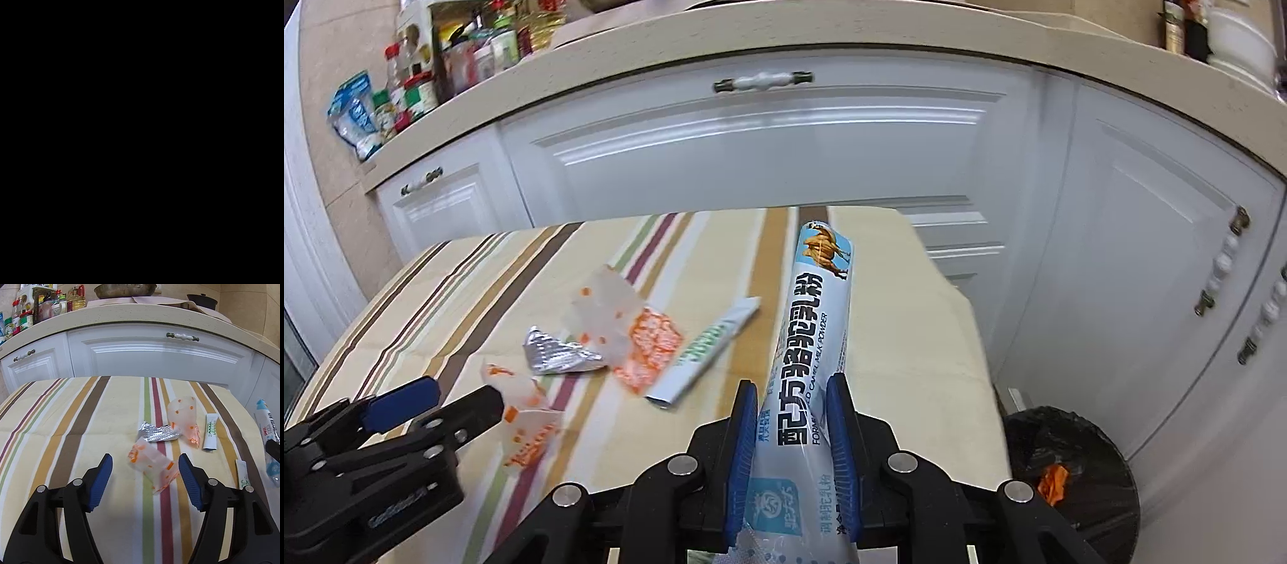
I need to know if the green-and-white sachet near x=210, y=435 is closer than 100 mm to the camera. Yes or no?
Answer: no
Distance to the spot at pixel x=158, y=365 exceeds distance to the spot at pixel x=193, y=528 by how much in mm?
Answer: approx. 337 mm
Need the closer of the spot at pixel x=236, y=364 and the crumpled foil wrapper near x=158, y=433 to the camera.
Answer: the crumpled foil wrapper near x=158, y=433
